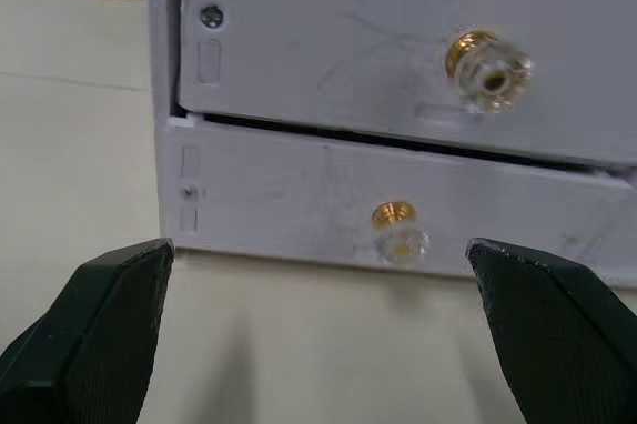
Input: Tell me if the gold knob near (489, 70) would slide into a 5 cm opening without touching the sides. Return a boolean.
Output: True
